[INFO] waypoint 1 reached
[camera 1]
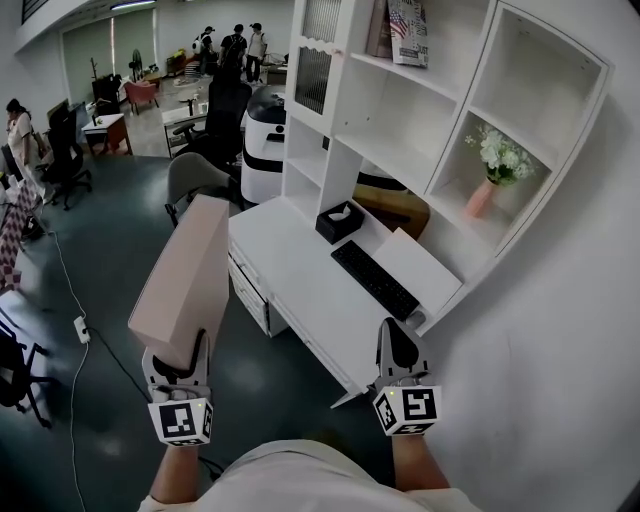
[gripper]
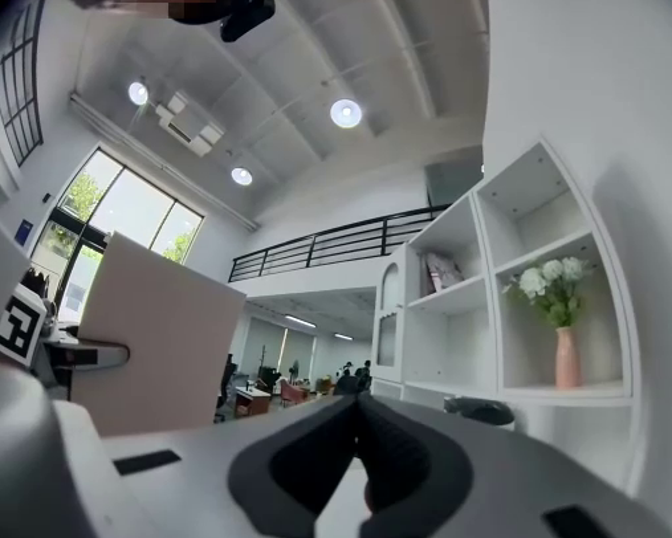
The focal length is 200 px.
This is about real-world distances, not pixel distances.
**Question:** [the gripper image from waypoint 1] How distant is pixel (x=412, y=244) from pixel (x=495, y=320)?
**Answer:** around 0.577 m

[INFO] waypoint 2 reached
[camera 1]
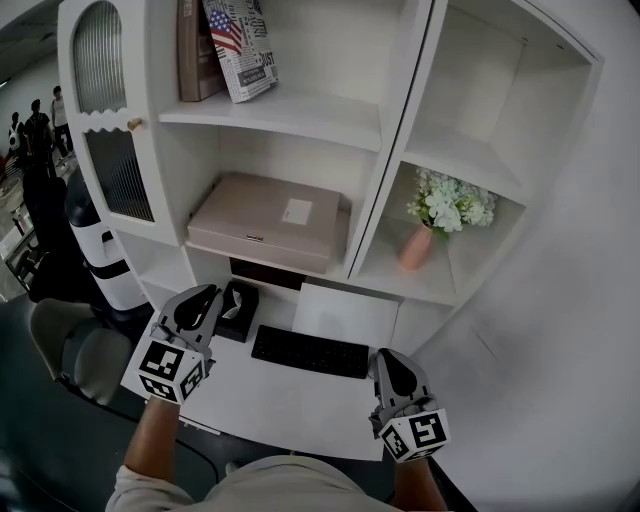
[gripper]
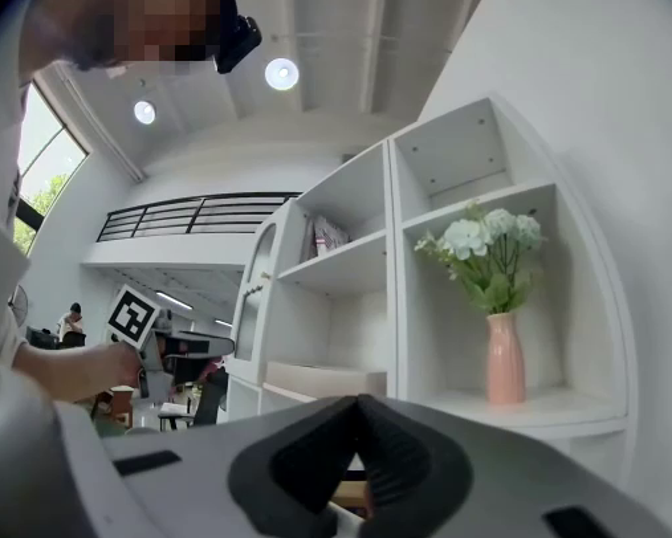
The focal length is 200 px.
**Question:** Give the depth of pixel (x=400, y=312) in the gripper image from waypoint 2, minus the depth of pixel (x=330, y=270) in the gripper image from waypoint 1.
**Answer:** -2.983 m

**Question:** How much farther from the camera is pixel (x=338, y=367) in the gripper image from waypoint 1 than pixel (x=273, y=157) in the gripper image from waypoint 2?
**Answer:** 2.368 m

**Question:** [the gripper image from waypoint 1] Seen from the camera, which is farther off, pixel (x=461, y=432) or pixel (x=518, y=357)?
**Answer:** pixel (x=518, y=357)

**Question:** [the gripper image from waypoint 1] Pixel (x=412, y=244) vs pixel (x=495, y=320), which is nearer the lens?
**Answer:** pixel (x=495, y=320)

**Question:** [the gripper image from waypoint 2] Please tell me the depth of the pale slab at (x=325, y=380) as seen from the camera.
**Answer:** around 0.328 m

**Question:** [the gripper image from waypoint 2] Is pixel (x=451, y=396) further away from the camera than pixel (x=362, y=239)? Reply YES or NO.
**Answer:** NO

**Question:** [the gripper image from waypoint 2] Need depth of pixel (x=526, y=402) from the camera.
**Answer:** around 0.161 m

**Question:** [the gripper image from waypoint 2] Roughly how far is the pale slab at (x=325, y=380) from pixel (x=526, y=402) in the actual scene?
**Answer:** around 0.325 m

